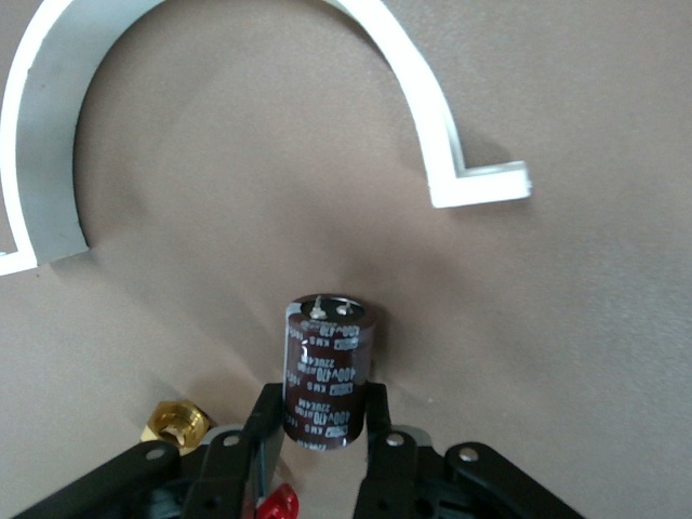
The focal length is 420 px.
(1) Guess the length of the capacitor at x=330, y=329. I need it in centimeters. Leave out the unit.
Solution: 5.4
(2) Give the depth of the white curved clip at x=61, y=53 relative to the camera. I need it in centimeters. Leave out the unit.
Solution: 13.9
(3) What distance is there between the capacitor at x=330, y=329 and the white curved clip at x=61, y=53 (centimeters)? Leave out the unit.
Solution: 12.9
